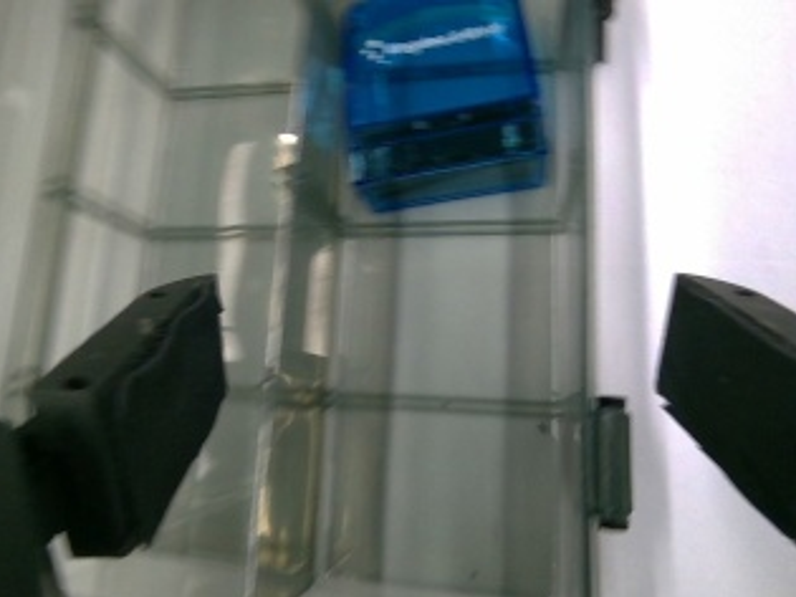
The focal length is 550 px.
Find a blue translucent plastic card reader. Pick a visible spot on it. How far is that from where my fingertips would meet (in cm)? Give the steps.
Where the fingertips would meet: pixel (454, 335), depth ≈ 11.2 cm
Blue translucent plastic card reader: pixel (446, 140), depth ≈ 13.7 cm
Forward = object depth − fingertip depth = 13.7 − 11.2 = 2.5 cm
Right of the fingertips ≈ 0.0 cm
Down from the fingertips ≈ -4.7 cm
Distance = √(forward² + right² + down²) = √(2.5² + 0.0² + (-4.7)²) = 5.3 cm
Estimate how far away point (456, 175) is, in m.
0.140
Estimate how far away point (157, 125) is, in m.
0.181
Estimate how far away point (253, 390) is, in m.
0.158
